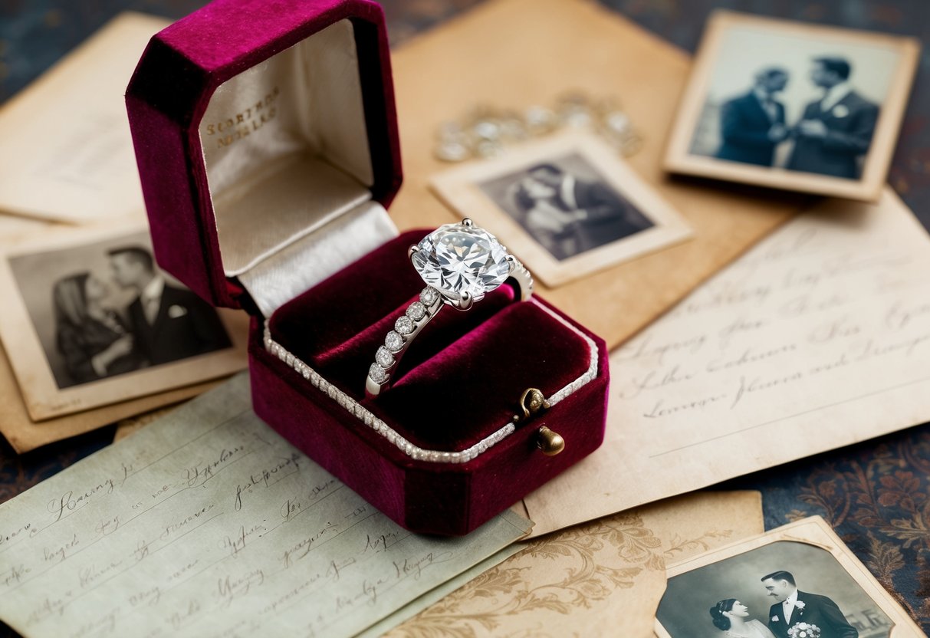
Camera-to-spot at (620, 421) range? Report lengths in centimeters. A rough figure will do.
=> 24 centimetres
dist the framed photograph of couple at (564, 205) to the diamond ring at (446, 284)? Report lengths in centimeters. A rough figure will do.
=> 6 centimetres
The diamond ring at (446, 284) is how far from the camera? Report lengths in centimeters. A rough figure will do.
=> 21 centimetres
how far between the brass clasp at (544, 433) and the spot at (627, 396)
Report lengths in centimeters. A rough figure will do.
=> 3 centimetres
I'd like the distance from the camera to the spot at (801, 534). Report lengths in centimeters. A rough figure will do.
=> 23 centimetres
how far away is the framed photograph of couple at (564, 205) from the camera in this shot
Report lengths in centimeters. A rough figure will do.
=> 27 centimetres
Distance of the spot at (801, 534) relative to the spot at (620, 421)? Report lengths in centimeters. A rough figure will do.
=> 3 centimetres
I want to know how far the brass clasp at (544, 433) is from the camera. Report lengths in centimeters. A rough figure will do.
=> 22 centimetres
